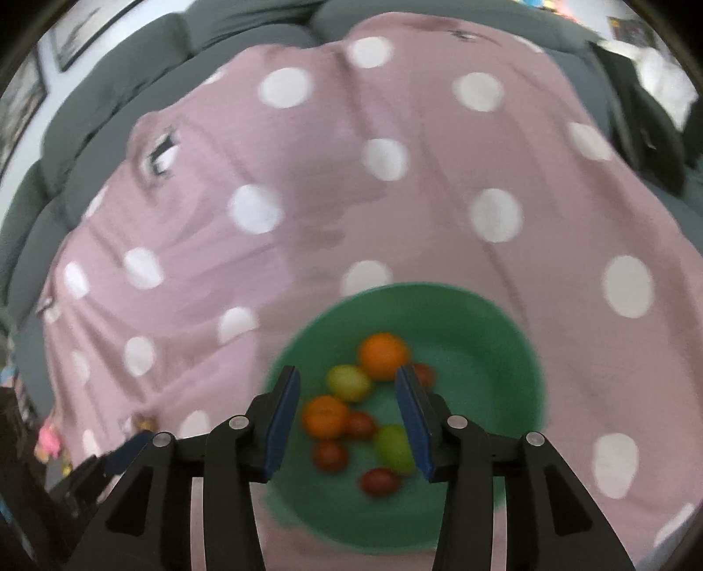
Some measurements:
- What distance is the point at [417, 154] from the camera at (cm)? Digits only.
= 33.7
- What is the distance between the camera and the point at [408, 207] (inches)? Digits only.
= 14.1
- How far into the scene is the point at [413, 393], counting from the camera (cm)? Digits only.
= 9.5
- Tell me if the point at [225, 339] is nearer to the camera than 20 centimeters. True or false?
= false
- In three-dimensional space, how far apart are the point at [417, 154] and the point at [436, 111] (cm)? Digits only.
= 7.4
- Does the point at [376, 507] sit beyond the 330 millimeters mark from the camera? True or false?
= false
